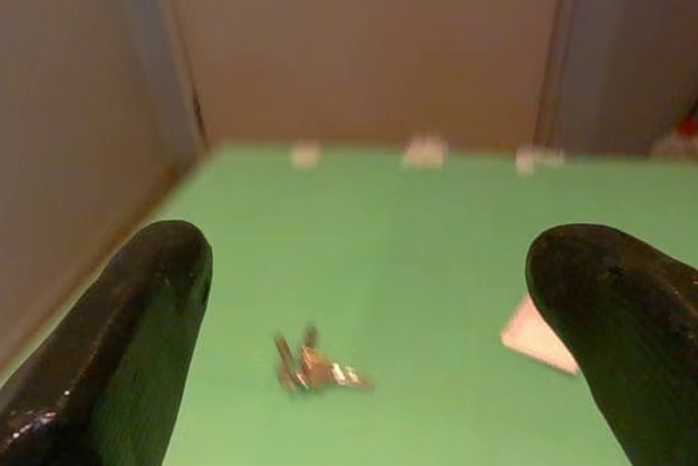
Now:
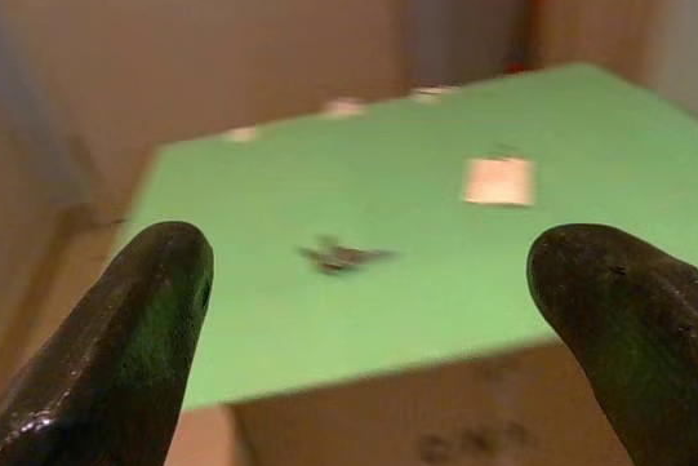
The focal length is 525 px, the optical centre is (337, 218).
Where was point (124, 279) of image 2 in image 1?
on the gripper
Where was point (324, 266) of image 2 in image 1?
[285, 373]
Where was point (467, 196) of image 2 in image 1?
[505, 334]
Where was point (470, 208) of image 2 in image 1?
[501, 353]
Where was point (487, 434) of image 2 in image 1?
out of view
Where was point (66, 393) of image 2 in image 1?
on the gripper
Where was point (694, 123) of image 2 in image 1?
out of view
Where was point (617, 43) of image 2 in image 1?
out of view
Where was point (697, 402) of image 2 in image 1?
on the gripper
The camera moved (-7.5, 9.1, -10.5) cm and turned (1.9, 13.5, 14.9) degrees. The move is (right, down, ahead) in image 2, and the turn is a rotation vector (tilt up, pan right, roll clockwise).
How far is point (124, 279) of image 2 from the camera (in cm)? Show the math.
In image 1: it moves with the camera, so can't triangulate
Depth ≈ 7.5 cm
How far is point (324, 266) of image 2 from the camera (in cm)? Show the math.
In image 1: (285, 373)
Lens distortion: small
Without the rotation = (285, 373) rotated by (-1.9, -13.5, -14.9) degrees = (202, 424)
Parallax in y = 424 − 266 = 158 px
Pixels from centre = 424 − 218 = 206 px
Depth = (focal length × move down − pixels from centre × move ahead) ÷ parallax = (525 × 9.1 − 206 × (-10.5)) ÷ 158 = (4777.5 − (-2163)) ÷ 158 = 6940.5 ÷ 158 = 43.9 cm
